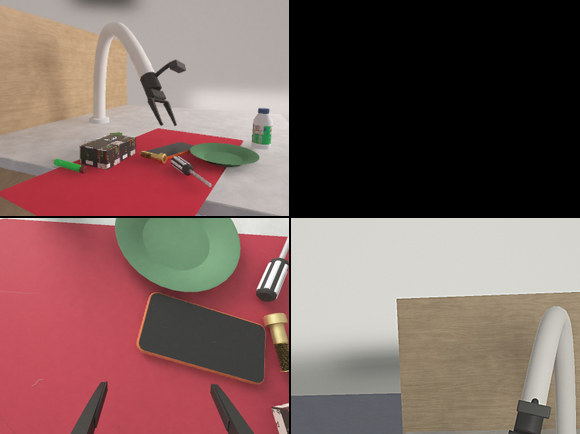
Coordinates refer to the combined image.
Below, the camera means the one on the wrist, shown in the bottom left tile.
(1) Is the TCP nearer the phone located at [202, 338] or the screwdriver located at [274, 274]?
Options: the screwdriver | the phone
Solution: the phone
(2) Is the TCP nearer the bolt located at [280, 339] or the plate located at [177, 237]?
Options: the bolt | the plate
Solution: the bolt
